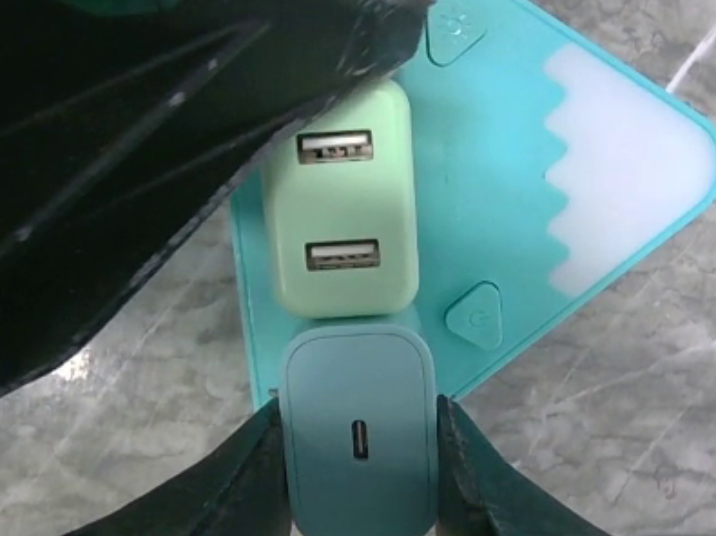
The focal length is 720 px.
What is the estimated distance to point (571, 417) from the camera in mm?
221

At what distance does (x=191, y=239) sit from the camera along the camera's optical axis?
0.195 metres

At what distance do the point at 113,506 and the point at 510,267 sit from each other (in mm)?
129

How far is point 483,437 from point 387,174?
0.155 feet

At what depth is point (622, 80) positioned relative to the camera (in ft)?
0.523

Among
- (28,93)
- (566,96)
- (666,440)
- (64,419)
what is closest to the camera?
(28,93)

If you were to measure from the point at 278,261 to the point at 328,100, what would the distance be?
30 millimetres

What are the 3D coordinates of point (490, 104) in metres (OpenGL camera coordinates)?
(0.029, 0.036, -0.161)

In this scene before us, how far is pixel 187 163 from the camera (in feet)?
0.326

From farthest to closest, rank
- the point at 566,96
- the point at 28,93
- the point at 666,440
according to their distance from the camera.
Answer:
the point at 666,440 > the point at 566,96 > the point at 28,93

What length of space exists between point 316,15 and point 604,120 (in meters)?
0.093

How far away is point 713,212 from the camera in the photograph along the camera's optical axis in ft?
0.724

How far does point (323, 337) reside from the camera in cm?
12.8

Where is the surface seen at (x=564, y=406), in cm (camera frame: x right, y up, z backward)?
(6.5, -4.4, -22.0)

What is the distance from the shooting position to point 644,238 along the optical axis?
6.47 inches

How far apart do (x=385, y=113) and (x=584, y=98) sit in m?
0.063

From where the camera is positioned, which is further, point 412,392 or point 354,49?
point 412,392

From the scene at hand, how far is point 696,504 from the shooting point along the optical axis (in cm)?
23.3

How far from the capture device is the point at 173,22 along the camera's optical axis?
0.077 meters

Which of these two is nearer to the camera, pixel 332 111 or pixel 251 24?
pixel 251 24

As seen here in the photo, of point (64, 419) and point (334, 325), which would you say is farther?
point (64, 419)

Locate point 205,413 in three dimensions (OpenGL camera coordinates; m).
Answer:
(-0.043, -0.041, -0.201)

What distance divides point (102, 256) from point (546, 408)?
0.532 feet
